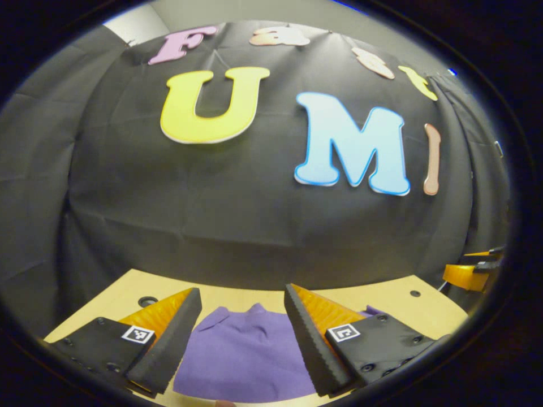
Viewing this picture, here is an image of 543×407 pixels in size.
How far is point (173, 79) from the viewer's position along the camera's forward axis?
46.4cm

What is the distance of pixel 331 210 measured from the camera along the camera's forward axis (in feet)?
1.605

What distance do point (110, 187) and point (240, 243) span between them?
52.5cm

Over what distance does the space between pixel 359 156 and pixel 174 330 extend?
568 millimetres

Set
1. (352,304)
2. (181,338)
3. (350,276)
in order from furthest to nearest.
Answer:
(350,276), (352,304), (181,338)

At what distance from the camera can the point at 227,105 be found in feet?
1.577

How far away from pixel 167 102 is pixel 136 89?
25.1 centimetres

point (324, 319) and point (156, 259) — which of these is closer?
point (324, 319)

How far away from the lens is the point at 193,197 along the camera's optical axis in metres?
0.470

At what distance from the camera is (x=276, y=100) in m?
0.470

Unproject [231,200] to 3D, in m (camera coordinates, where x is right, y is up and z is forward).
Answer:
(-0.108, 0.008, 0.477)

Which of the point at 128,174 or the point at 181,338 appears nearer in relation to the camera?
the point at 181,338

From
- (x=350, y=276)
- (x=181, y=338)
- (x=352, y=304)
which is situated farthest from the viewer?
(x=350, y=276)

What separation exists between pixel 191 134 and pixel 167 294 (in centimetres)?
54.2

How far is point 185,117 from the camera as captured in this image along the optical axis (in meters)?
0.471

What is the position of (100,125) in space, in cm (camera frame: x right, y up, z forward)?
(-71.8, 40.8, 44.0)

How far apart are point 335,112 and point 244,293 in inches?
26.89

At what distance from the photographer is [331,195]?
0.484 m

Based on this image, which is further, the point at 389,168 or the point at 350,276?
the point at 350,276

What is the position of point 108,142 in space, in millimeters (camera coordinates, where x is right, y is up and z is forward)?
(-623, 288, 450)

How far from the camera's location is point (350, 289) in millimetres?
538

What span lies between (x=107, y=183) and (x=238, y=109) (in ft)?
1.816

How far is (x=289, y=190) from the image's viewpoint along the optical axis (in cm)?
47.9
